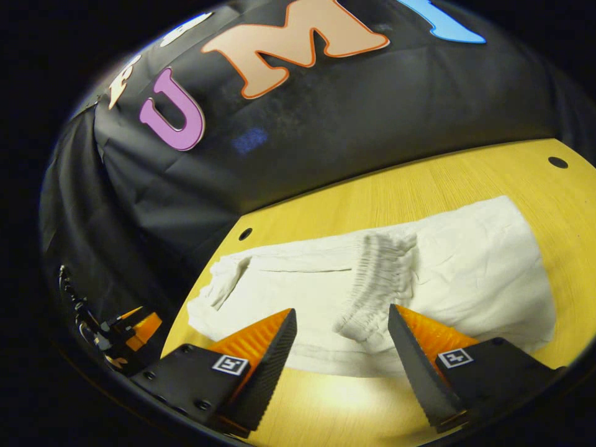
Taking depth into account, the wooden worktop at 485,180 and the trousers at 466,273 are 25.3 centimetres apart.
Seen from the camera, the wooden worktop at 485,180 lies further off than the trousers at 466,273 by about 9.8 centimetres.
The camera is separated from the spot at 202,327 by 36.4 centimetres.
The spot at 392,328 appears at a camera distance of 11.5 centimetres.
